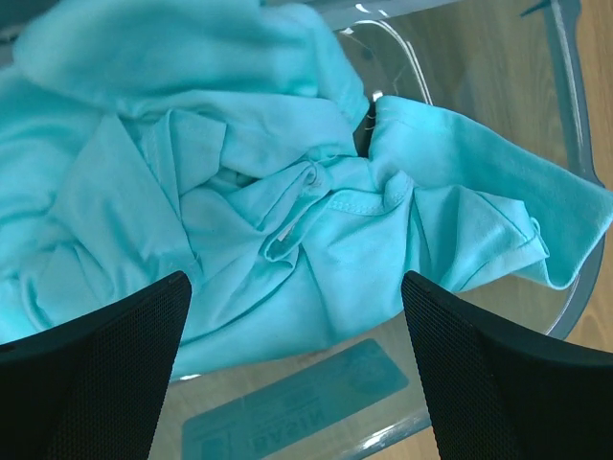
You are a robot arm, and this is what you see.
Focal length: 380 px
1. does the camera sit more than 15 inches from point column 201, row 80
Nope.
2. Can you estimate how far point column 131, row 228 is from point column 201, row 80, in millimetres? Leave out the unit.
80
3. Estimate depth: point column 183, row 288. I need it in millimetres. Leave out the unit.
145
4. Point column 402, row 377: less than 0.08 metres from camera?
Nope.
